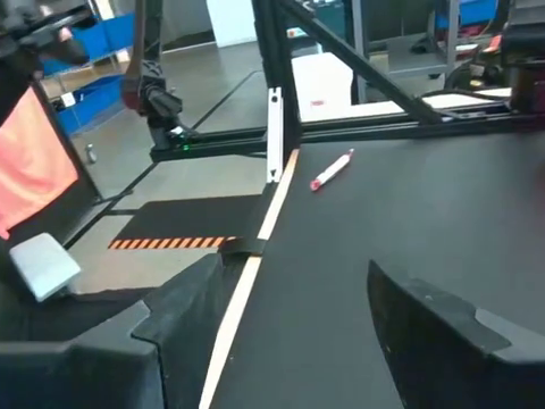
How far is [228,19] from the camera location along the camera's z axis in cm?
542.5

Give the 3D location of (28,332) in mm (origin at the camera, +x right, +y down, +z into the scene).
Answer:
(-472, 248, 696)

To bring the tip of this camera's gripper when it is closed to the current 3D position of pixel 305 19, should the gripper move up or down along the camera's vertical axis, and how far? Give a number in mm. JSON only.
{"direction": "up", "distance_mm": 277}

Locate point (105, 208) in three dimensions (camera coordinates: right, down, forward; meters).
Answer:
(-1.132, 0.027, 2.459)

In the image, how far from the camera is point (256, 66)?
4.685 meters

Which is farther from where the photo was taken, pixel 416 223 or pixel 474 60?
pixel 474 60

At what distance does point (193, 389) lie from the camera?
0.078 metres

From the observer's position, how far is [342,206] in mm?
457

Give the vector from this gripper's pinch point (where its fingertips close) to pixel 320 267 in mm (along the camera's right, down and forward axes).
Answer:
(41, 45, 266)

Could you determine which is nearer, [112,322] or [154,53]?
[112,322]

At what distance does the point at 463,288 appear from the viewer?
316mm

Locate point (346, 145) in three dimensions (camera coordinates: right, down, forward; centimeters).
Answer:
(11.8, -9.3, 59.3)

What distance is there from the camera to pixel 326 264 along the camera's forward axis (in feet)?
1.235

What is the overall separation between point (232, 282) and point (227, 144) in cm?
35.2

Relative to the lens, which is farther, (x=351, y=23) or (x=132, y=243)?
(x=351, y=23)

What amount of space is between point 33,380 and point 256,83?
4.483m

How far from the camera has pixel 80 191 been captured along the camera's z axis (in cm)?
234.0

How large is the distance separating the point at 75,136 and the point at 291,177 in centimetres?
328.7

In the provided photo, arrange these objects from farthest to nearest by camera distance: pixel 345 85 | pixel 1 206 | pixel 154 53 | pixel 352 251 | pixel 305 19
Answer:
pixel 345 85 > pixel 1 206 > pixel 154 53 > pixel 305 19 > pixel 352 251

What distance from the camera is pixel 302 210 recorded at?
46.7cm

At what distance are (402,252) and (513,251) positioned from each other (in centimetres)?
9.6

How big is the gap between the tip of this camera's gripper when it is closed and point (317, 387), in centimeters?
19.7

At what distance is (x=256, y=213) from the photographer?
19.21 inches

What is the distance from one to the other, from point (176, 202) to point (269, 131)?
1886 mm

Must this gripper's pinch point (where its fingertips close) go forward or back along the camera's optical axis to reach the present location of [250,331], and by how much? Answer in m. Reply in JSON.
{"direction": "forward", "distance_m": 0.215}

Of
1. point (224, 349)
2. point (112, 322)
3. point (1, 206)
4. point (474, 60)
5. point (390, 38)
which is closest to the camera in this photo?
point (112, 322)

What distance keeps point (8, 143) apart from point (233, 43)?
4.505m
